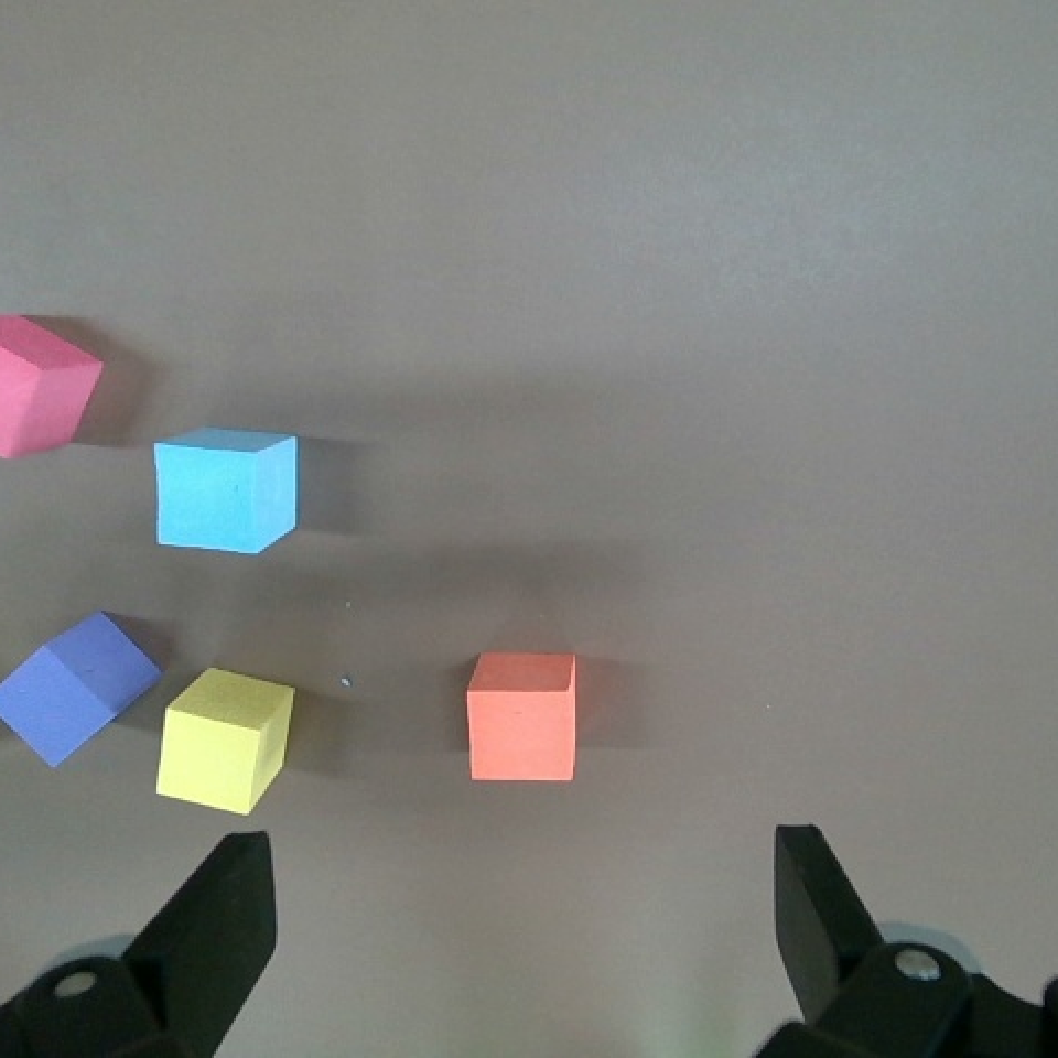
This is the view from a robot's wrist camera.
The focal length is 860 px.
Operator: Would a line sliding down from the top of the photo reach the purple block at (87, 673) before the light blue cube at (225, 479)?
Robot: No
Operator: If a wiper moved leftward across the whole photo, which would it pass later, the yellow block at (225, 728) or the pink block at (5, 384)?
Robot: The pink block
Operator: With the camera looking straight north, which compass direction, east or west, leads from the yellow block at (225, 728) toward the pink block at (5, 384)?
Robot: West
